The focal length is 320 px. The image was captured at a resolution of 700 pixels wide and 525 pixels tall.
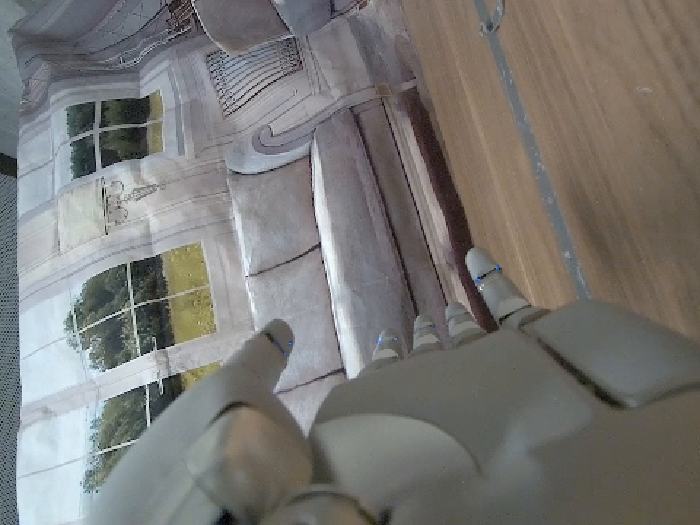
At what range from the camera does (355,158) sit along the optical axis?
539 millimetres

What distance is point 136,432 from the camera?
51.2 centimetres

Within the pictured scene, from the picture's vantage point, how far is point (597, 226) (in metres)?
0.18

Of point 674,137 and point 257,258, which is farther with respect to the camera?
point 257,258

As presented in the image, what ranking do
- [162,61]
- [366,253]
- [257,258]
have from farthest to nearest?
[162,61], [257,258], [366,253]

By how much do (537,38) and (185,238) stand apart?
566 mm

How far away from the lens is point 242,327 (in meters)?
0.55

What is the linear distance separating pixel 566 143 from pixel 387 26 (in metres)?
0.53

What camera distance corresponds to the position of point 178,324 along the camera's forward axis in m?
0.55

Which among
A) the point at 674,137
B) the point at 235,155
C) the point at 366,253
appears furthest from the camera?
the point at 235,155

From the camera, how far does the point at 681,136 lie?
0.12 metres

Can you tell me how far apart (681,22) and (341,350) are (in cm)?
43.0

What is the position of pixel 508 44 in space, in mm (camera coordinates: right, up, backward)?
(115, 146, -236)

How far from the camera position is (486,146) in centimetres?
33.3

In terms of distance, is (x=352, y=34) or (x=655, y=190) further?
(x=352, y=34)

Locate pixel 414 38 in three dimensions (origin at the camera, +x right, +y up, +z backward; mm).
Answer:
(109, 341, -544)

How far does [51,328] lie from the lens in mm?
595

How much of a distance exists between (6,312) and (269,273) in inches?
47.61

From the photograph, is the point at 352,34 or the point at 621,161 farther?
the point at 352,34

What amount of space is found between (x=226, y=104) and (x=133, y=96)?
22.4cm

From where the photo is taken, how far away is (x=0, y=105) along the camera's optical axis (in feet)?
3.80

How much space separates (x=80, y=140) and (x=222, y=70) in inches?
11.97

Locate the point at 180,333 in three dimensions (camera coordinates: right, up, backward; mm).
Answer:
(-278, -107, -540)
